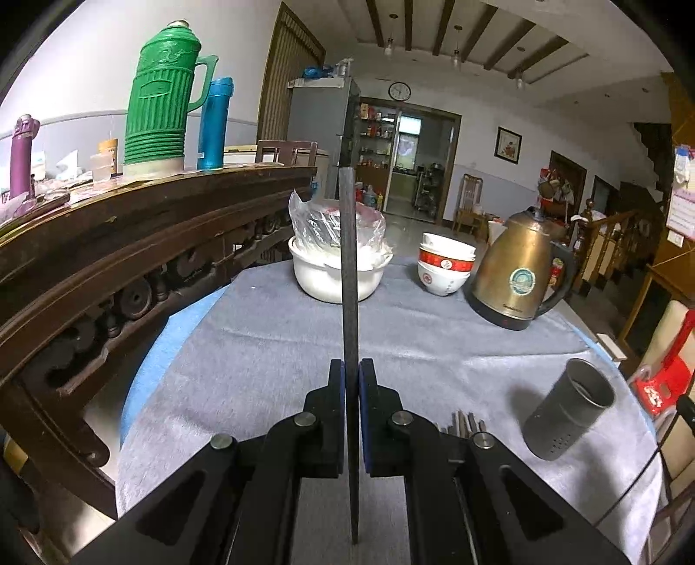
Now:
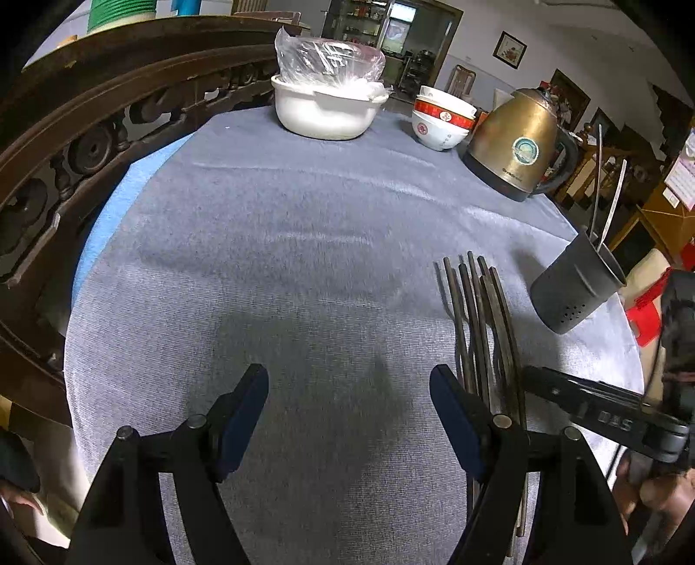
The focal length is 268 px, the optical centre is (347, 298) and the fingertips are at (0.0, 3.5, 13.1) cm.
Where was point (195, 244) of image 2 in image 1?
[227, 412]
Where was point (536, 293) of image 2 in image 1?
[529, 428]
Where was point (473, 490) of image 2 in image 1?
out of view
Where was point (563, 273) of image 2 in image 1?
[549, 412]
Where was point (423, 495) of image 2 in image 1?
out of view
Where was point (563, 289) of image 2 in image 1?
[550, 425]
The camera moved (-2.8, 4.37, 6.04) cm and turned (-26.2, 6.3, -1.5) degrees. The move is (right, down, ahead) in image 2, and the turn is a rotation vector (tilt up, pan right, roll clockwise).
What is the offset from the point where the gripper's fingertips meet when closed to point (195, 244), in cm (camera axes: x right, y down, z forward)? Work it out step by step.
In image 1: (227, 412)
Lens distortion: too large to triangulate
Depth by eye ≈ 18.7 cm
Right of the camera ≈ -12.2 cm
Down from the camera ≈ -4.3 cm
From the fingertips = (right, down, depth) - fingertips = (-12.2, -4.3, 18.7) - (0.0, 3.5, 13.1) = (-12.2, -7.8, 5.6) cm
Between the fingers? no
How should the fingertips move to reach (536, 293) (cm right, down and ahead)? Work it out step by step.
In image 1: (529, 428)
Lens distortion: significant, but it mostly cancels in the depth
Without the rotation = (529, 428) rotated by (26.2, -6.3, 1.5) degrees = (472, 297)
Parallax in x = 472 - 536 = -64 px
Pixels from centre = 472 - 347 = 125 px
Depth = (focal length · move right - pixels from centre · move ahead) / parallax = (268 · (-2.8) - 125 · 6.04) / (-64) = (-750.4 - 755) / (-64) = -1505.4 / (-64) = 23.5 cm
Right of the camera ≈ 20.3 cm
Down from the camera ≈ -0.5 cm
From the fingertips = (right, down, depth) - fingertips = (20.3, -0.5, 23.5) - (0.0, 3.5, 13.1) = (20.3, -4.0, 10.4) cm
Between the fingers? no
